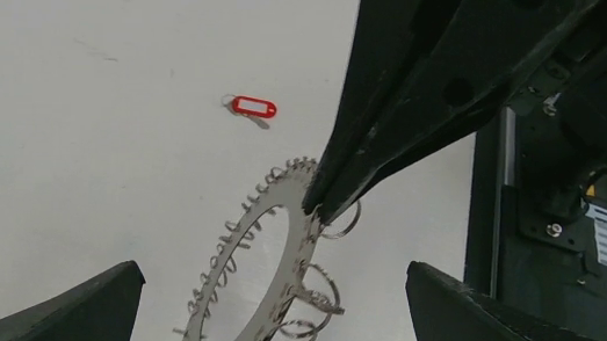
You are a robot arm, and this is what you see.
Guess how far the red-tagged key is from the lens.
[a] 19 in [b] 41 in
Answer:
[a] 19 in
